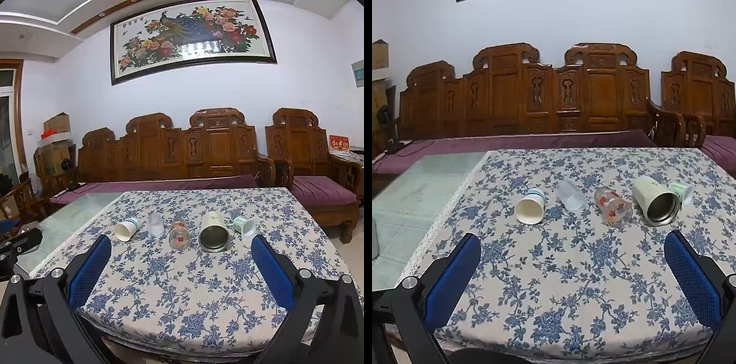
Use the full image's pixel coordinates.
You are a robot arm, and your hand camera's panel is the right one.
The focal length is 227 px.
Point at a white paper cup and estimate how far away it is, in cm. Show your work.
Pixel: (531, 208)
Edge pixels: (515, 206), (545, 206)
Size in the image = 545 - 515 = 30 px
True size ≈ 7.0 cm
Distance = focal length * true size / size in the image = 227 * 7.0 / 30 = 53.0 cm
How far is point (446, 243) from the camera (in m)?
0.457
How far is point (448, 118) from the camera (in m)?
1.605
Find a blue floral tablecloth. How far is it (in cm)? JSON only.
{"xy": [592, 270], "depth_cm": 40.5}
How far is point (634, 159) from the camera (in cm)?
86.8
